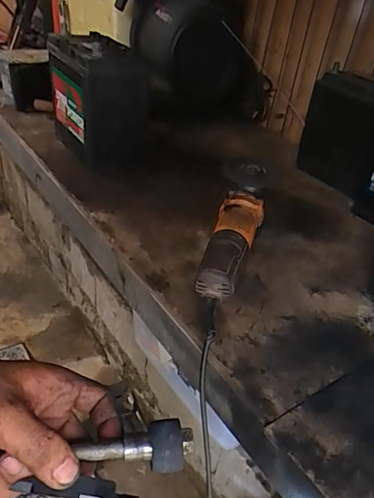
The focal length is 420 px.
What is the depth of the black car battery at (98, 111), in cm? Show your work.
Opposite edges: (98, 33), (98, 171)
Real size: about 26.9 cm
Apparent size = 171 - 33 = 138 px
Distance = focal length * real size / apparent size = 420 * 26.9 / 138 = 81.9 cm
